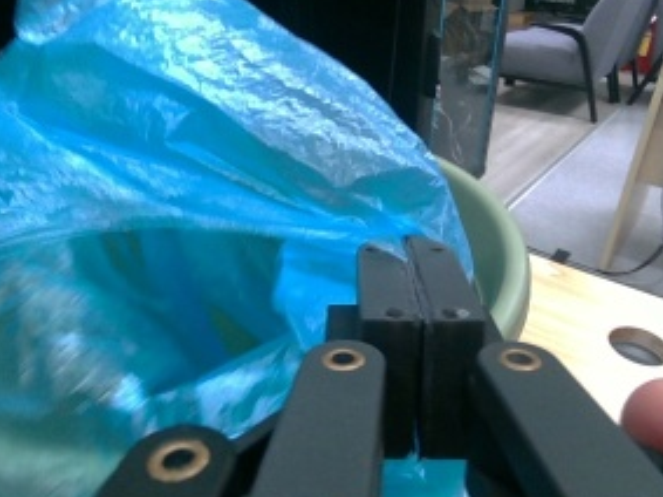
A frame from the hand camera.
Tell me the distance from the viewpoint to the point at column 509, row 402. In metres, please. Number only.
0.06
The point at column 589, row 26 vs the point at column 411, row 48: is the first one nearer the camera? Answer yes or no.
No.
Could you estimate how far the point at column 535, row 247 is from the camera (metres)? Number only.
1.79
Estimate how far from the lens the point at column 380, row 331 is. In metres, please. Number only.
0.08
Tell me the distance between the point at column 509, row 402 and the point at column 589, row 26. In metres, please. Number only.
3.46
